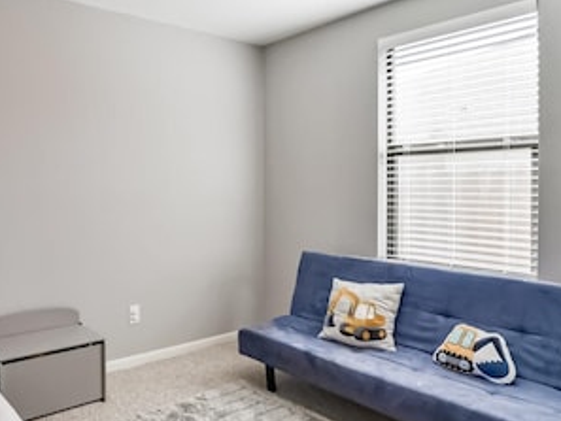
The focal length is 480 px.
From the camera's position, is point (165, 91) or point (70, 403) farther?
point (165, 91)

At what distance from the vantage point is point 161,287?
11.8ft

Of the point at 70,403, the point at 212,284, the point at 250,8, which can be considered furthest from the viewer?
the point at 212,284

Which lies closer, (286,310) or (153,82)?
(153,82)

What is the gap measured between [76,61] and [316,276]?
2222 millimetres

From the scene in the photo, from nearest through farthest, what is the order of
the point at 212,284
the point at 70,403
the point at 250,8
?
the point at 70,403 < the point at 250,8 < the point at 212,284

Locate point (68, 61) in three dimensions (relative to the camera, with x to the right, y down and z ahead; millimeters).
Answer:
(-1433, -1011, 2932)

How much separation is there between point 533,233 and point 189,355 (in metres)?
2.39

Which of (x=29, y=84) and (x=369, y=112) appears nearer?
(x=29, y=84)

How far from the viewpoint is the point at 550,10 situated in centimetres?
287

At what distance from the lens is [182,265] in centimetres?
375

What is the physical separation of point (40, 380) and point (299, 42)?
3163mm

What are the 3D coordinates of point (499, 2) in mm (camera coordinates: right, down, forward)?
(1213, -1221, 3033)

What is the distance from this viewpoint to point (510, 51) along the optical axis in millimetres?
3041

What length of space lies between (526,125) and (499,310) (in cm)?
104

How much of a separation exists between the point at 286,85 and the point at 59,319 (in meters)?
2.60

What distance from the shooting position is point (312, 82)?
155 inches

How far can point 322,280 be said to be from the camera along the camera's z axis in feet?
11.3

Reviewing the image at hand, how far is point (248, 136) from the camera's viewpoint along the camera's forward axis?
13.8 ft

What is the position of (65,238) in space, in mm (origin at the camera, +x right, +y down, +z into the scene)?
(-1463, 193, 3008)

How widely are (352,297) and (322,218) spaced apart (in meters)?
0.96

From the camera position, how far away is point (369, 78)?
3.61m

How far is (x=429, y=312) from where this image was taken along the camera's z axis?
3038 mm
